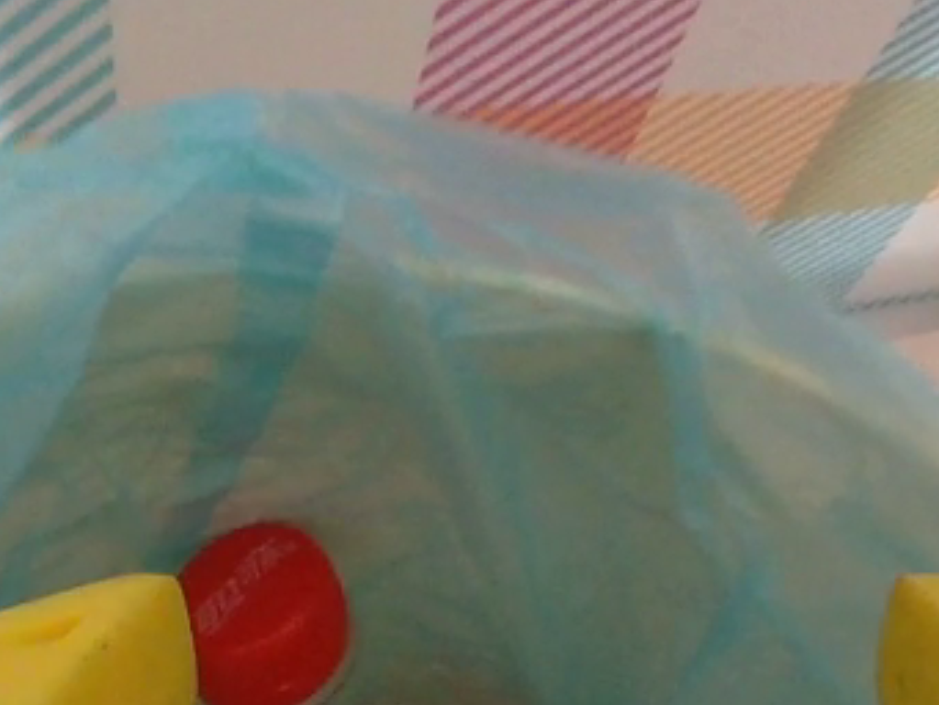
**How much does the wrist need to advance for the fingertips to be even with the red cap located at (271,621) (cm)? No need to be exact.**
~6 centimetres

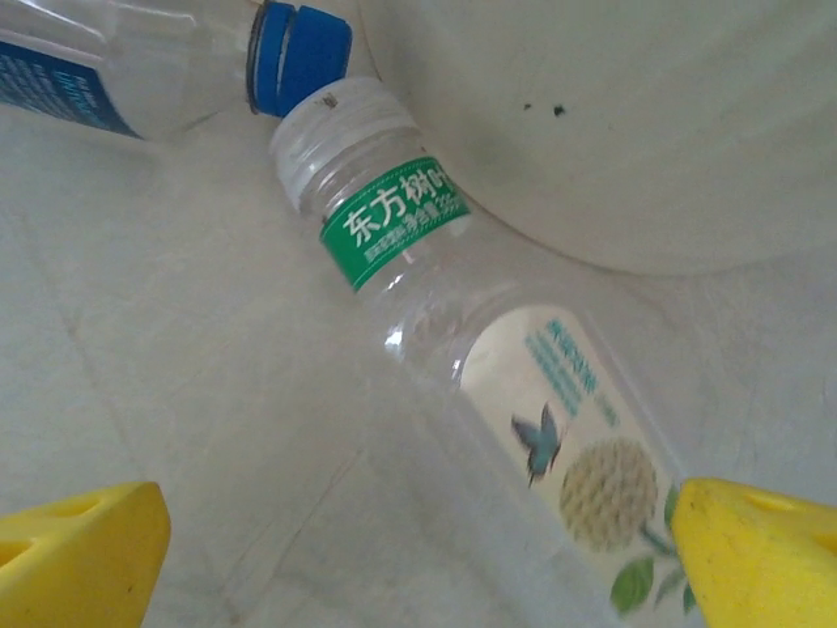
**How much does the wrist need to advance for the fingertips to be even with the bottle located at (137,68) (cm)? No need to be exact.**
~8 centimetres

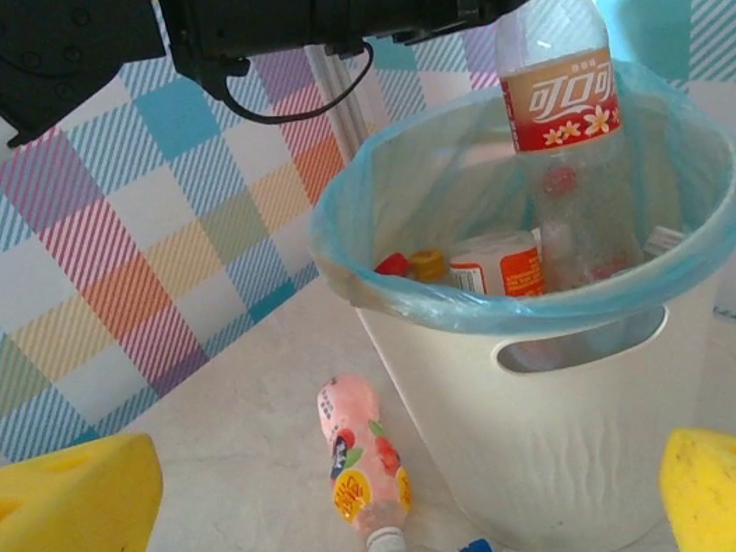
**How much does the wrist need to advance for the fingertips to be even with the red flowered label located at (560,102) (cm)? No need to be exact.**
~23 centimetres

